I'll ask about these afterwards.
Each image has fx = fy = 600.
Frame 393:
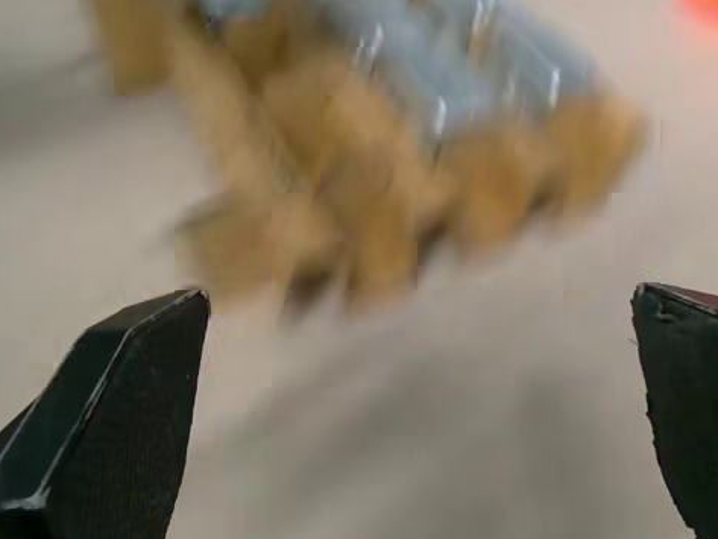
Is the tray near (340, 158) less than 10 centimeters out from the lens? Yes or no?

No.

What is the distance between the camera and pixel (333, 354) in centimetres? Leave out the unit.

20.7

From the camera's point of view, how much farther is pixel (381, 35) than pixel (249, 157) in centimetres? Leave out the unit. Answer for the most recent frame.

3.5

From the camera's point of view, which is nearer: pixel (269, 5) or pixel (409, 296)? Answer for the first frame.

pixel (409, 296)

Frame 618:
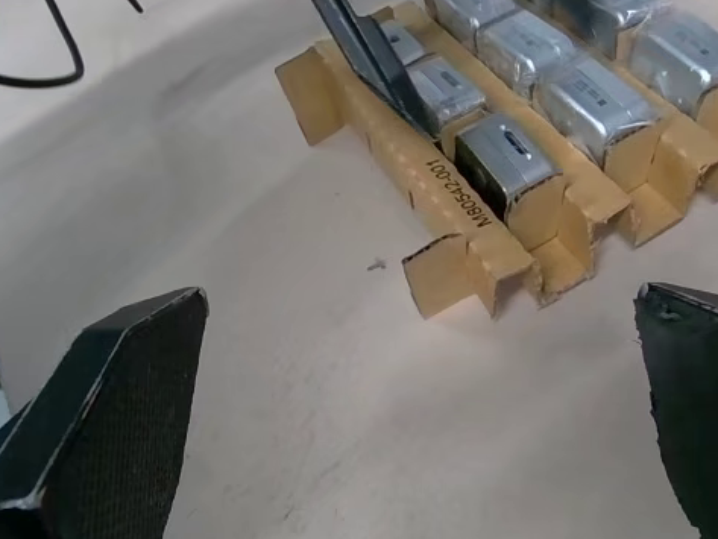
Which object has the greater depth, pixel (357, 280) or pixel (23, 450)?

pixel (357, 280)

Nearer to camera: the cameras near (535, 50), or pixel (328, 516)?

pixel (328, 516)

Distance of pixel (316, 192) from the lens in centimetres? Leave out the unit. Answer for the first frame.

21.7

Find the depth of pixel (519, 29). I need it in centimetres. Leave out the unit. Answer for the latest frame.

28.2

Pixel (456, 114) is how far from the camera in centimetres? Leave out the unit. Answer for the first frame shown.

22.8

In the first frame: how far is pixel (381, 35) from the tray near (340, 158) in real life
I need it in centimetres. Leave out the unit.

7.3

